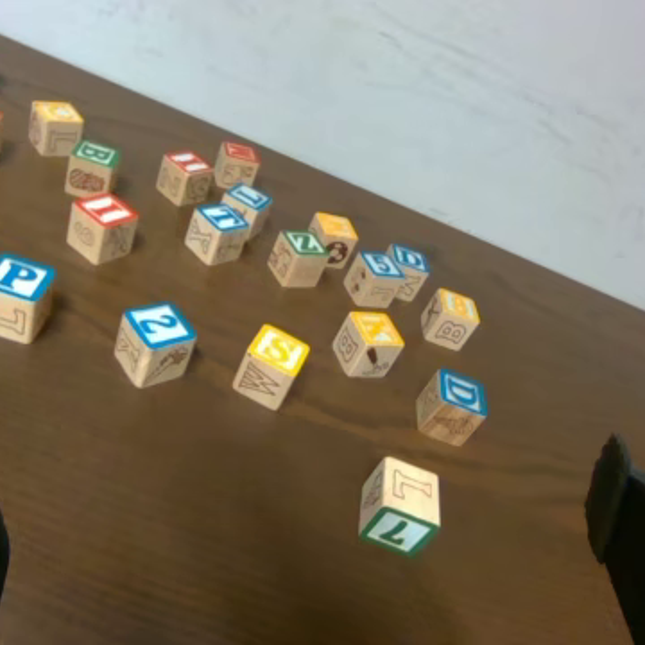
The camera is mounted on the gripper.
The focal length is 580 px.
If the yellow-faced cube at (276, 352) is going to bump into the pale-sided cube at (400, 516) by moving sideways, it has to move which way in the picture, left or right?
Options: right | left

right

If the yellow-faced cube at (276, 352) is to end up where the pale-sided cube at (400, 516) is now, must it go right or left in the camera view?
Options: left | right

right

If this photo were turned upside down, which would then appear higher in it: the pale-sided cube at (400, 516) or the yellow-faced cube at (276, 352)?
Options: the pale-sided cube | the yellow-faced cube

the pale-sided cube

